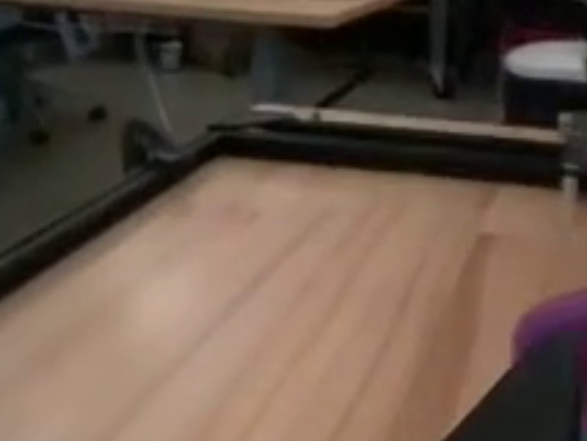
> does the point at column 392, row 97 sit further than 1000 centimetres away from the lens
Nope
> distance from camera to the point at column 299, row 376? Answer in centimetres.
The camera is 46.4 centimetres from the point at column 299, row 376.
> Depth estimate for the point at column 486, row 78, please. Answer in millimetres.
I'd say 4907 millimetres.
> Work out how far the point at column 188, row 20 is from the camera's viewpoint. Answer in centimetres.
About 232.7 centimetres.
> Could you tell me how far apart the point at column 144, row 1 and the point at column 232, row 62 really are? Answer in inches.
105.7 inches
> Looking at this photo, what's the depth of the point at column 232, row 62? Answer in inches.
I'd estimate 199.0 inches.
